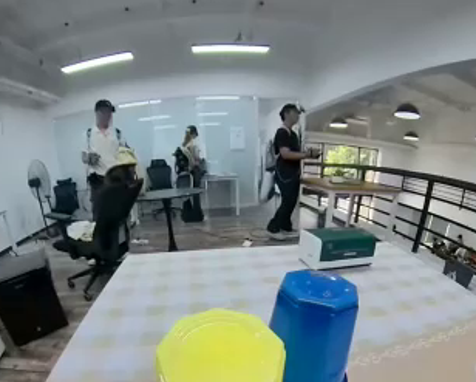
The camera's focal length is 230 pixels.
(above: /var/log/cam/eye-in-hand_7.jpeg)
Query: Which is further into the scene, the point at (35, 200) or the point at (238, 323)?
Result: point at (35, 200)
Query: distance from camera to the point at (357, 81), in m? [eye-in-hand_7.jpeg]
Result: 3.4
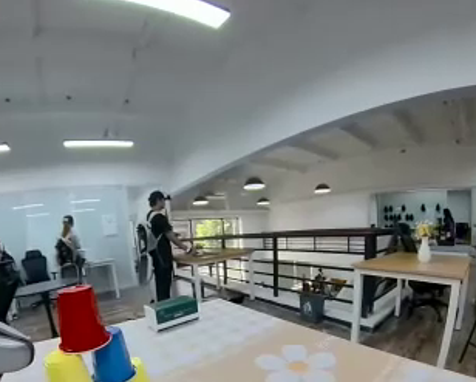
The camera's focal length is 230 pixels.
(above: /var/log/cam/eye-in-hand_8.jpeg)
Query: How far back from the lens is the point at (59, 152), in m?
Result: 4.0
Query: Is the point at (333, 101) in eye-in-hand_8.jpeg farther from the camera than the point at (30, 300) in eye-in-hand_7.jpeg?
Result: yep
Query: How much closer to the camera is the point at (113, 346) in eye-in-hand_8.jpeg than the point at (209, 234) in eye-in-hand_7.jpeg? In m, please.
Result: 3.0
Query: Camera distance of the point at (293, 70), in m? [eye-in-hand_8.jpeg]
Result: 2.8
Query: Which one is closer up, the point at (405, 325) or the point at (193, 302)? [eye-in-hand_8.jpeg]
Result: point at (193, 302)
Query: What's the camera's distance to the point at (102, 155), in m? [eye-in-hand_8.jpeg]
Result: 4.5
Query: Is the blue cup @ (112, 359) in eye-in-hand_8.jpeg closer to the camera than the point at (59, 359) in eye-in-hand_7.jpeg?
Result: nope
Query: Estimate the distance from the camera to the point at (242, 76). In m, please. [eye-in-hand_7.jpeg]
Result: 4.6
